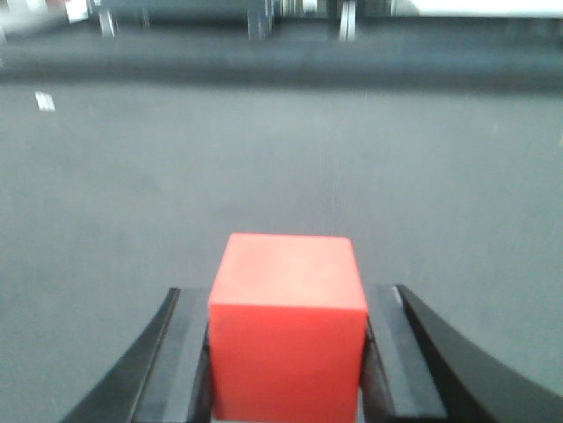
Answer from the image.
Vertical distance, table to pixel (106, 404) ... 222 mm
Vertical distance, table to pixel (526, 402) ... 226 mm
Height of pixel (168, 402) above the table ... 219 mm
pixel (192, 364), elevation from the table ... 216 mm
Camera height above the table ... 289 mm
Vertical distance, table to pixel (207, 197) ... 0 mm
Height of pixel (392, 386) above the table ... 217 mm
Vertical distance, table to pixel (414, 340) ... 213 mm
